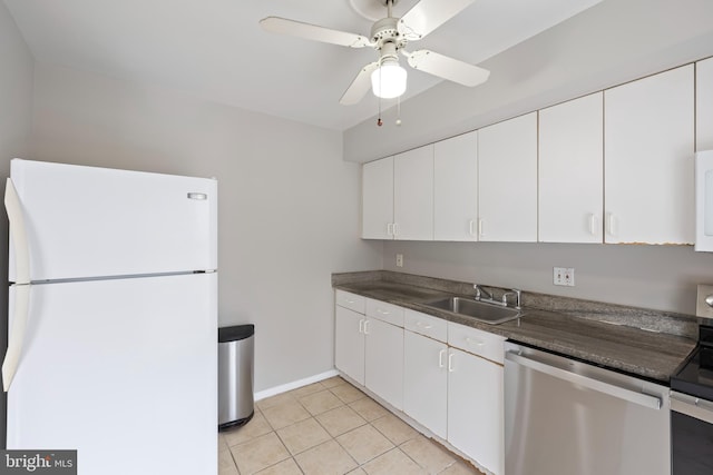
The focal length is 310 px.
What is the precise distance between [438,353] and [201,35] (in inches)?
90.0

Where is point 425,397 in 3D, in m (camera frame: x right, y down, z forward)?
(0.46, 1.08, 2.10)

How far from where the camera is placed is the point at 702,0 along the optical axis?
1146 millimetres

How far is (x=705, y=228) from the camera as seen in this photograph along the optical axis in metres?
1.25

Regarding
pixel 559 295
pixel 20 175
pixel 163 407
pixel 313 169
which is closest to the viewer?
pixel 20 175

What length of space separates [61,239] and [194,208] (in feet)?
1.66

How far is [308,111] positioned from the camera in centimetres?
263

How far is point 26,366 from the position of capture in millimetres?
1197

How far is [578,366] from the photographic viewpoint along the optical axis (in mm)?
1371

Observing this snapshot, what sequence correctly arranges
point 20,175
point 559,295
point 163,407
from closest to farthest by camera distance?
point 20,175
point 163,407
point 559,295

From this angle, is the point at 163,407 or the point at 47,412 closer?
the point at 47,412

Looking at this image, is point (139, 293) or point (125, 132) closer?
point (139, 293)

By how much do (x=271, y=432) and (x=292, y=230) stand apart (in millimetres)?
1573

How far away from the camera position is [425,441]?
212 cm

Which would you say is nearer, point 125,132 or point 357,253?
point 125,132

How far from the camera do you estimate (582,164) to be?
165 centimetres

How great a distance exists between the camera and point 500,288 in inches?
92.0

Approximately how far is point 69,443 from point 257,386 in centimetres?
149

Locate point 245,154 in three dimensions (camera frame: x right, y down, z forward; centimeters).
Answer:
(-92, -70, 260)

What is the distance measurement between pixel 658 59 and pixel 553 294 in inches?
53.2

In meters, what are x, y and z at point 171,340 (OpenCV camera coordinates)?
(-0.88, 0.49, 1.47)

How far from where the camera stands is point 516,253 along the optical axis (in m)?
2.28

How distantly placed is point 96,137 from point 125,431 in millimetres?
1787
